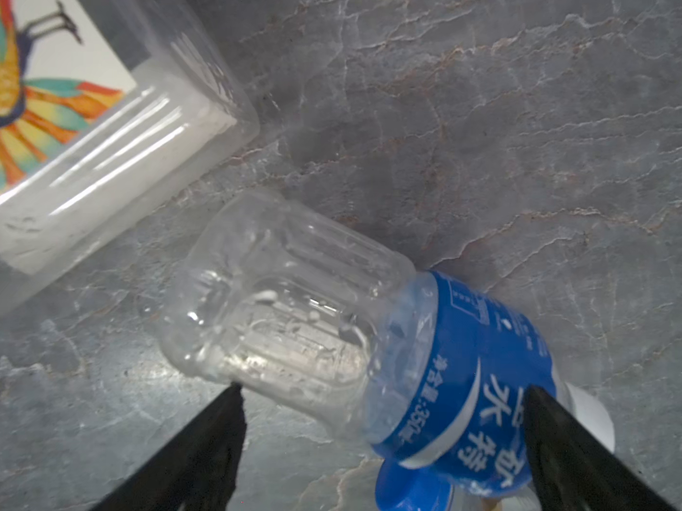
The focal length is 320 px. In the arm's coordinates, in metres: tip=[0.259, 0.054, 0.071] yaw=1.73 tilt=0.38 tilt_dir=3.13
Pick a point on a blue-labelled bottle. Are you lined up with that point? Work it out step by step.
Blue-labelled bottle: pixel (455, 382)
Spot straight below the gripper: (378, 402)
Offset right in the image ≈ 0.022 m
Offset up in the image ≈ 0.007 m
Image right, in the arm's axes = (cos(yaw), sin(yaw)) = (cos(1.73), sin(1.73)) = (-0.159, 0.987)
Image up, in the arm's axes = (-sin(yaw), cos(yaw)) = (-0.987, -0.159)
Move = offset right × image right + offset up × image up = 0.022 × (-0.159, 0.987) + 0.007 × (-0.987, -0.159) = (-0.010, 0.021) m
Target = tip + move = (0.259, 0.054) + (-0.010, 0.021) = (0.249, 0.075) m
Distance to move = √((-0.010)² + 0.021²) = 0.023 m
Lined up (within 0.02 m)? 0.023 ≥ 0.02, so no
